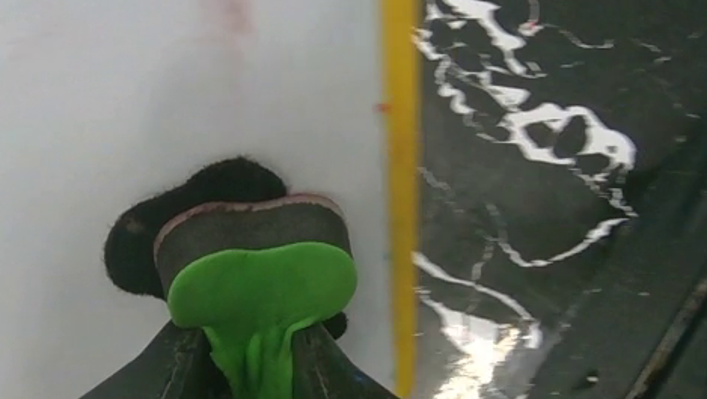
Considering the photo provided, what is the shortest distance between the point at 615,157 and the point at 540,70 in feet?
0.130

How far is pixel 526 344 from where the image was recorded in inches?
8.69

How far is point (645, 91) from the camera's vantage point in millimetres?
245

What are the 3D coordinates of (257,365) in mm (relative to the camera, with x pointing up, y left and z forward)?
(-32, 19, 124)

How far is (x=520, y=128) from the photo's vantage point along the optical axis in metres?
0.239

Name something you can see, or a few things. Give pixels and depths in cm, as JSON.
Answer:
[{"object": "green eraser", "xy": [260, 282], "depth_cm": 12.0}]

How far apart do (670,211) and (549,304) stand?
0.172 ft

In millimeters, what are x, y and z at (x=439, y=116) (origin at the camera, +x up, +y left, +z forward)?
(29, -29, 238)

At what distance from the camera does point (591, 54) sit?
0.812ft

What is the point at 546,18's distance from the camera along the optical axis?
0.820 ft

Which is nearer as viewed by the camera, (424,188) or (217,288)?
(217,288)

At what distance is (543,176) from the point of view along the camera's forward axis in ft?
0.772

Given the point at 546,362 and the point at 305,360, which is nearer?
the point at 305,360

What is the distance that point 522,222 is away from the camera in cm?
23.1

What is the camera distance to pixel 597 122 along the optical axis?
0.792 ft

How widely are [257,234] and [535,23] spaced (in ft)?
0.547

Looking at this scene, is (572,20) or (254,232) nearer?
(254,232)

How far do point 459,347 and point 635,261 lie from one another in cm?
6.6
